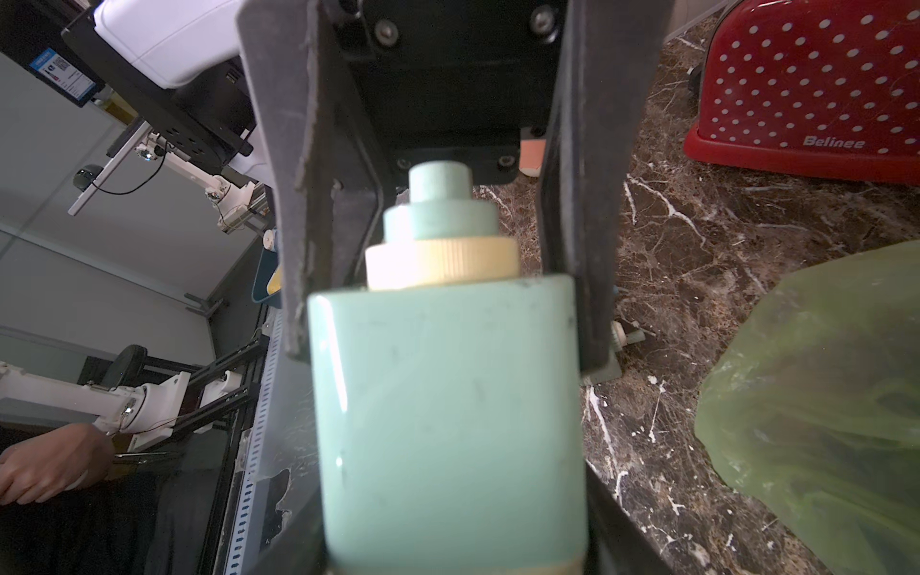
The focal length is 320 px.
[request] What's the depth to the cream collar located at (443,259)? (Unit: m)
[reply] 0.060m.
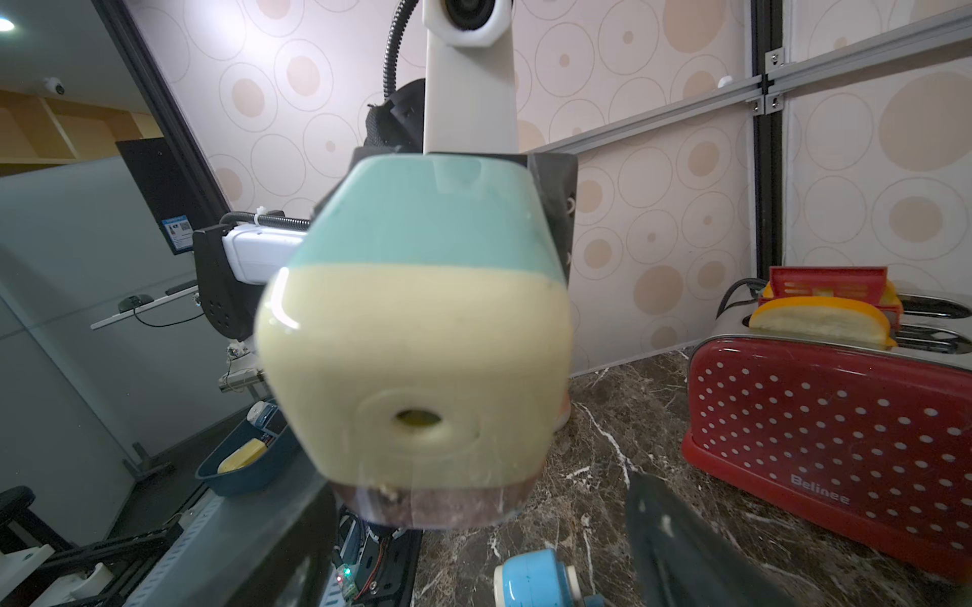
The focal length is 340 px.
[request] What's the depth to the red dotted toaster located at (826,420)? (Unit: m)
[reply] 0.318m.
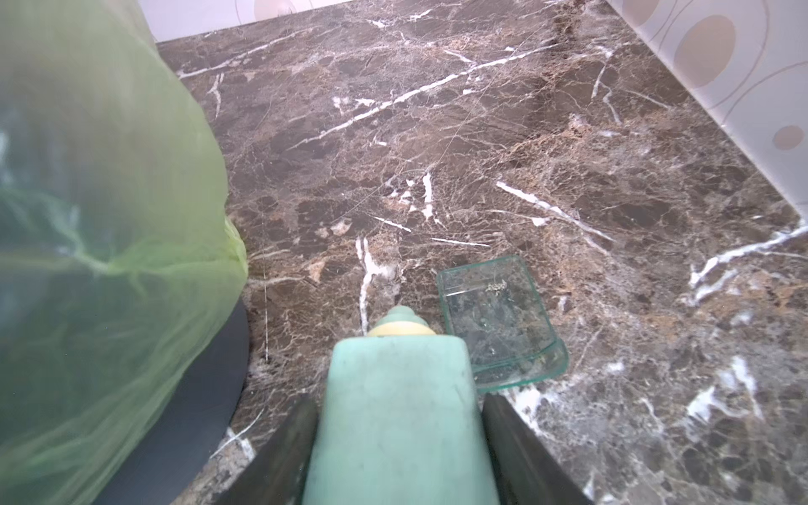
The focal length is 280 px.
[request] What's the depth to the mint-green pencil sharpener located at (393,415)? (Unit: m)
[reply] 0.074m.
